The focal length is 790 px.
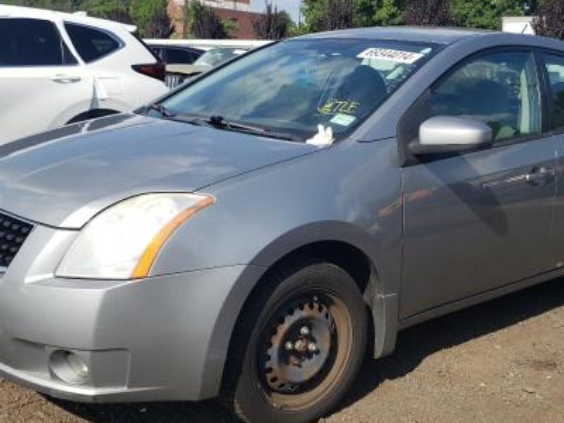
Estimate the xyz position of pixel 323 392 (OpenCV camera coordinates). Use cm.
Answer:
(18, 79, 342)

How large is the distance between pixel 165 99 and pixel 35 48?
9.95ft

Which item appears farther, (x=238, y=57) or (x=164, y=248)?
(x=238, y=57)

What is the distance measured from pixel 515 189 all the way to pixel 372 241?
1.07 meters

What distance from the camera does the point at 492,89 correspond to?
4.12m

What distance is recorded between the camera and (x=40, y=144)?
12.2 ft

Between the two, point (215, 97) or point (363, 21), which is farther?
point (363, 21)

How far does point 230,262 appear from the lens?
9.54ft

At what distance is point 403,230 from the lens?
11.5 ft

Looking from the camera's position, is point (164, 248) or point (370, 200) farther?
point (370, 200)

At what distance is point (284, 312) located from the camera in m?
3.19

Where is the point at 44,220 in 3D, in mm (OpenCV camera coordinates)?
(-871, 34, 2931)

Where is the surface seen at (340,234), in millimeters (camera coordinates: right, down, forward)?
(241, 96, 3245)

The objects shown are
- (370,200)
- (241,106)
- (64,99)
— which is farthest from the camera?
(64,99)

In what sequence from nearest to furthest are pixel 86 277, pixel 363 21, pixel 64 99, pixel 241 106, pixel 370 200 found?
1. pixel 86 277
2. pixel 370 200
3. pixel 241 106
4. pixel 64 99
5. pixel 363 21

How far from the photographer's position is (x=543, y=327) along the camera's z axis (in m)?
4.69

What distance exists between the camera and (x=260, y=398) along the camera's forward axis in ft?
10.4

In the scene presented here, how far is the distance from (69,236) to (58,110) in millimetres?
4358

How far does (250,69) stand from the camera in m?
4.46

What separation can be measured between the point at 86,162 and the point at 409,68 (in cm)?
158

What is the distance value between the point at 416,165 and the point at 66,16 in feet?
15.9

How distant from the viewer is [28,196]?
308cm

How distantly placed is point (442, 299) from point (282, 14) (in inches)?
1697
